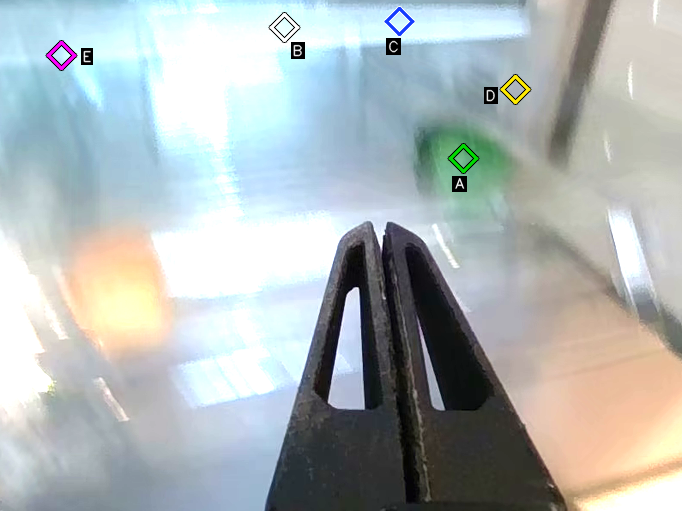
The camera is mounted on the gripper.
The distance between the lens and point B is 0.451m.
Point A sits 0.484m from the camera.
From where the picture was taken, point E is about 0.406m away.
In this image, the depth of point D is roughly 0.554m.
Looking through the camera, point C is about 0.478m away.
